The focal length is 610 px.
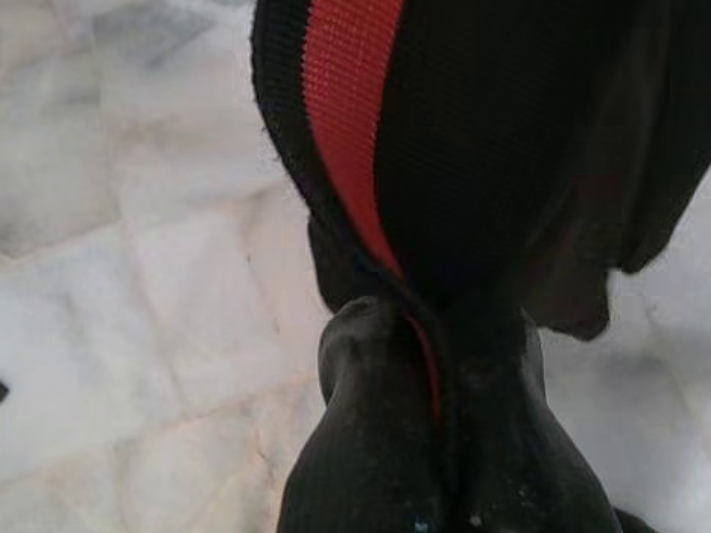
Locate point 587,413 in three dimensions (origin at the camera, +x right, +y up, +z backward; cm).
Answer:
(24.3, -15.5, -62.1)

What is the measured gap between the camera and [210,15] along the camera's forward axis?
868 millimetres

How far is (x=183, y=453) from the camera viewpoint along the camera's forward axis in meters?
0.71

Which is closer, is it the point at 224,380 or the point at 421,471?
the point at 421,471

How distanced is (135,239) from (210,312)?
0.15 m

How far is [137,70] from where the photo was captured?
0.87 m

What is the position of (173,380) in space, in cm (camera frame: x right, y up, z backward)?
(-21.7, -13.8, -73.6)

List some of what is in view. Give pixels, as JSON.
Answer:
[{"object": "red band", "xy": [350, 84]}]

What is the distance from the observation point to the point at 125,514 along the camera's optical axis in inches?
27.85

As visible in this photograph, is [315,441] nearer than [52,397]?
Yes

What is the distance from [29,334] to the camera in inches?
31.21

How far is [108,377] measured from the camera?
75.4 cm

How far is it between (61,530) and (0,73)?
645 mm

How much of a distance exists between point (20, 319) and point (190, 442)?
0.29 meters

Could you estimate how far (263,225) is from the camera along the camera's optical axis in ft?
2.51

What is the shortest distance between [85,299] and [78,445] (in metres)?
0.18

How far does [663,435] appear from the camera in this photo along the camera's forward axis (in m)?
0.60

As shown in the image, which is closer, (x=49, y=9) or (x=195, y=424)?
(x=195, y=424)
